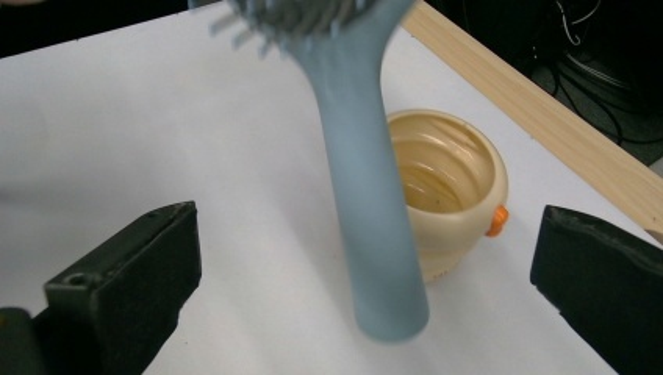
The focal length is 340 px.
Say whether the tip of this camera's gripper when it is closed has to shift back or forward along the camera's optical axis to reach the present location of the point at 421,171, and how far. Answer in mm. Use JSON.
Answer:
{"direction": "forward", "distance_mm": 154}

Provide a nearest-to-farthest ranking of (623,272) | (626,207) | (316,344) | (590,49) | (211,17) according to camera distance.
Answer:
(623,272) < (316,344) < (626,207) < (211,17) < (590,49)

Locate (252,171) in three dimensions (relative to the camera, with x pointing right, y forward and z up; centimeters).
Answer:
(-7.5, 32.5, 1.6)

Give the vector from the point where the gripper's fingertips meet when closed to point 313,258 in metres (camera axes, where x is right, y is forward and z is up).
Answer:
(-0.023, 0.165, -0.052)

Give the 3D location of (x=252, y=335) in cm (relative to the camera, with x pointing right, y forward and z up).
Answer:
(-5.7, 24.6, -10.7)

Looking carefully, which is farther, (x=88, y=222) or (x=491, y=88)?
(x=491, y=88)

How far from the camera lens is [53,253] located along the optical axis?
0.28 meters

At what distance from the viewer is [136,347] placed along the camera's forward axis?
64 mm

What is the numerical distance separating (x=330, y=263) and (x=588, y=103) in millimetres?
1524

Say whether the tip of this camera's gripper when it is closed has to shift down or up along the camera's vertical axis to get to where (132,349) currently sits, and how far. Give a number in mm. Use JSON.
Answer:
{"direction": "down", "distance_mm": 23}

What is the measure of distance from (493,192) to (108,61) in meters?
0.45

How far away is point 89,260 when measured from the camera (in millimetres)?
61

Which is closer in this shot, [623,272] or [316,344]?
[623,272]

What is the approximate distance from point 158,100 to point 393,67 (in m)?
0.27

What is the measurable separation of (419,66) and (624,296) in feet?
1.27

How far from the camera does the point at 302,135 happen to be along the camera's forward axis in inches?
13.76

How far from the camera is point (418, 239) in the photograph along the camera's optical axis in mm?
200

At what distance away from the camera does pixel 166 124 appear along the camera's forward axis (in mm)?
358

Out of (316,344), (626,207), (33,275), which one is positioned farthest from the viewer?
(626,207)

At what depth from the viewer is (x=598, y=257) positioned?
6.8cm

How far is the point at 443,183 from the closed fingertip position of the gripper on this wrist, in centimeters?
16.9

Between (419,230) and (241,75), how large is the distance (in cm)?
30.3

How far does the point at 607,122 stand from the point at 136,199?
1592 millimetres

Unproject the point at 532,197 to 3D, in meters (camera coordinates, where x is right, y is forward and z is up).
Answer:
(0.185, 0.310, -0.009)

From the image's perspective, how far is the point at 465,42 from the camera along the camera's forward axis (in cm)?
47.1

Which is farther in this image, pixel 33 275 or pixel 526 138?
pixel 526 138

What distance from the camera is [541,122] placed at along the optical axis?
391 millimetres
